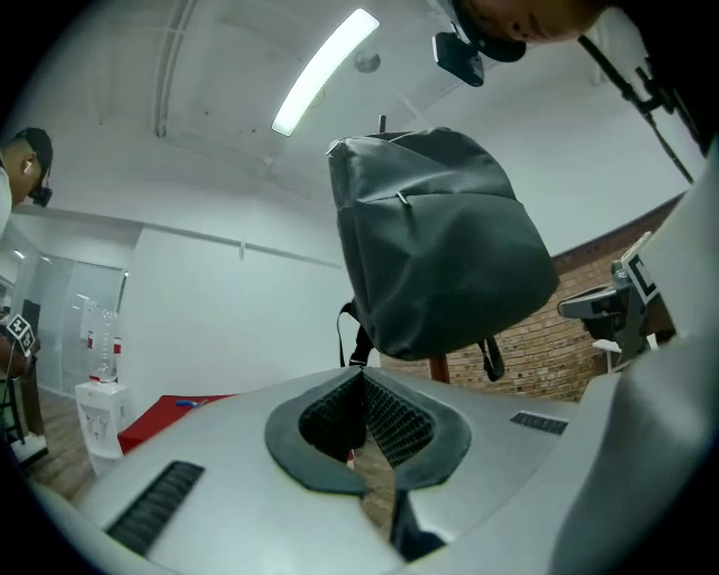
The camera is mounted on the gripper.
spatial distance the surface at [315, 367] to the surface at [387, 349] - 1798 mm.
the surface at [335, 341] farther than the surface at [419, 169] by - 1763 mm.
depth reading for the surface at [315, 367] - 1690 mm.
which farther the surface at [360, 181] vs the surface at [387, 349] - The surface at [360, 181].
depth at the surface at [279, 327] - 1565 mm.
